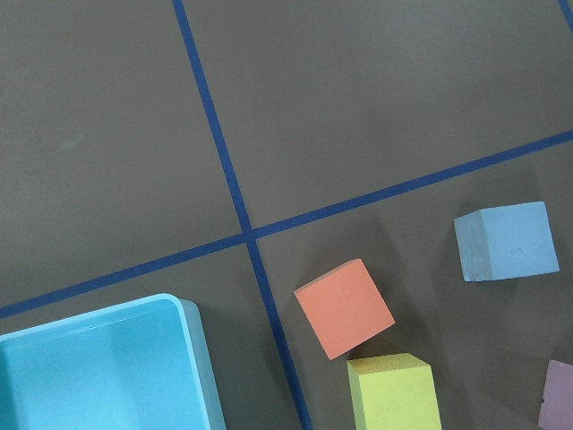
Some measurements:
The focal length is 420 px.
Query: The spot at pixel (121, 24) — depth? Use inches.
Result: I'd estimate 16.9 in.
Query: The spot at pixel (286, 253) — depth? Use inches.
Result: I'd estimate 15.9 in.
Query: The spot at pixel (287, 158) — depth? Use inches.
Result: I'd estimate 16.4 in.
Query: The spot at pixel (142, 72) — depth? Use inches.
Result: I'd estimate 16.7 in.
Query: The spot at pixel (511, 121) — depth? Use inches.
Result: I'd estimate 16.9 in.
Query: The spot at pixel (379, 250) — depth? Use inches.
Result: I'd estimate 16.0 in.
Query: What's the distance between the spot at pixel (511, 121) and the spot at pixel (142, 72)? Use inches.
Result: My estimate is 15.1 in.
